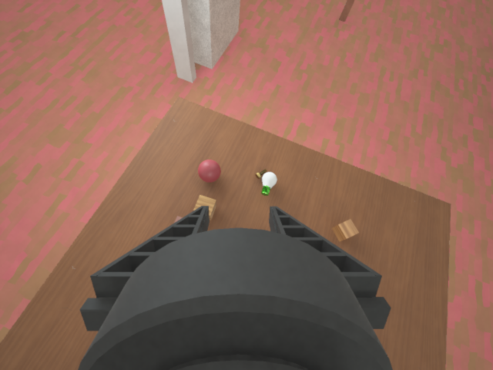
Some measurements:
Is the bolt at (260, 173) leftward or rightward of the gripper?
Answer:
right
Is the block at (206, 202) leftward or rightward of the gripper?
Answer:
left
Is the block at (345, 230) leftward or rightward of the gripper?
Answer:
right
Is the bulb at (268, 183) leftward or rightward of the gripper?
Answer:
right
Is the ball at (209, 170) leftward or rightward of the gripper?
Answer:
left
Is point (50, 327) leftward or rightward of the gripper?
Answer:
left
